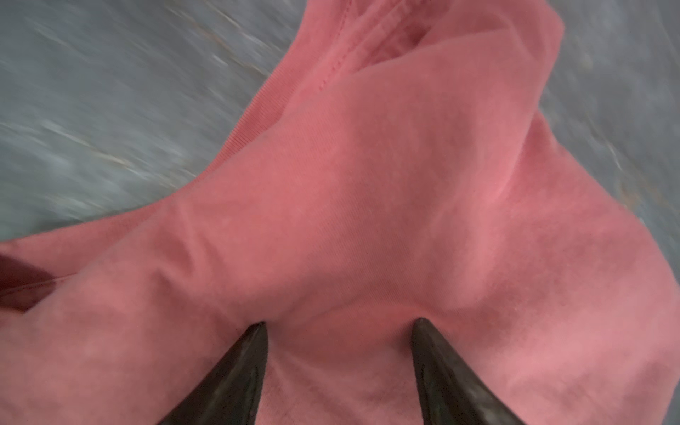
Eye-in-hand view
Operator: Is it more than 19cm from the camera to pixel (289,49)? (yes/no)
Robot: no
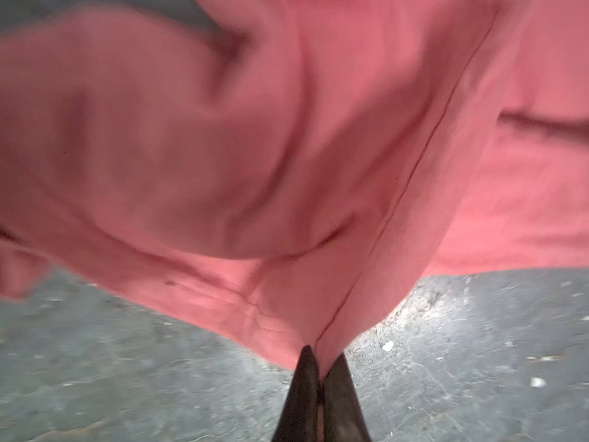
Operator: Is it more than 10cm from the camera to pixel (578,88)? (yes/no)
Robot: yes
